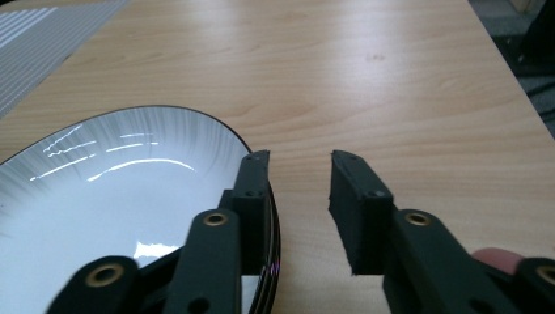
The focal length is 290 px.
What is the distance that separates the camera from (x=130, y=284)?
0.172ft

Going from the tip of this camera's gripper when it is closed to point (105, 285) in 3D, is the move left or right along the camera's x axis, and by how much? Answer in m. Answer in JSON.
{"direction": "left", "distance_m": 0.040}

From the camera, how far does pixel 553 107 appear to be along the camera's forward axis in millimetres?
993

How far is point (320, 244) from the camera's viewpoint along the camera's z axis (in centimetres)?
15.7

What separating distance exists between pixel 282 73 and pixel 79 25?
14.56 inches

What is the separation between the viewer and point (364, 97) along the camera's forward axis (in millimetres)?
226

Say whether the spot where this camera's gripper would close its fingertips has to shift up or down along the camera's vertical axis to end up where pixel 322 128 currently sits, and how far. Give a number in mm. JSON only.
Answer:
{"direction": "up", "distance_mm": 27}

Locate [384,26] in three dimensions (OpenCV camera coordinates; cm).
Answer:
(11.0, -13.3, 29.0)

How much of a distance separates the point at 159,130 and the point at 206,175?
0.154ft

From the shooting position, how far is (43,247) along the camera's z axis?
0.547 ft

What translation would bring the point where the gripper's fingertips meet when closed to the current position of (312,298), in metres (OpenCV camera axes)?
(0.009, 0.064, 0.028)

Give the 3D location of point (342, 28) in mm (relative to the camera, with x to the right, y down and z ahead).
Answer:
(69, -136, 301)

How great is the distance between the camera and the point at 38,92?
31.9 centimetres

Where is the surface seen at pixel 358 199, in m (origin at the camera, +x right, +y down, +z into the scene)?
(0.021, 0.011, 0.074)

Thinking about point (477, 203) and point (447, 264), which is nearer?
point (447, 264)

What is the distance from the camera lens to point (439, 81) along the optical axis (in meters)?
0.224

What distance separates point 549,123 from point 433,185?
45.22 inches

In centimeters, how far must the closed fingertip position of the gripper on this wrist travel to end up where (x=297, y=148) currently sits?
9.3

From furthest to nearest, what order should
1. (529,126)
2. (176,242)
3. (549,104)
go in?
(549,104) → (529,126) → (176,242)

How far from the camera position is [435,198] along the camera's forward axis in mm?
163

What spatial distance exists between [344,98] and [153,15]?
33.7cm

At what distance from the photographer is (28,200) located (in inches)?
6.78

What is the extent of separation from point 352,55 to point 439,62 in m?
0.073

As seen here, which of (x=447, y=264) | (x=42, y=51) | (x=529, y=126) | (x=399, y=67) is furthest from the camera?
(x=42, y=51)

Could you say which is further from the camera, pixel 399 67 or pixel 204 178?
pixel 399 67

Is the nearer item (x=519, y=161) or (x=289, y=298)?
(x=289, y=298)
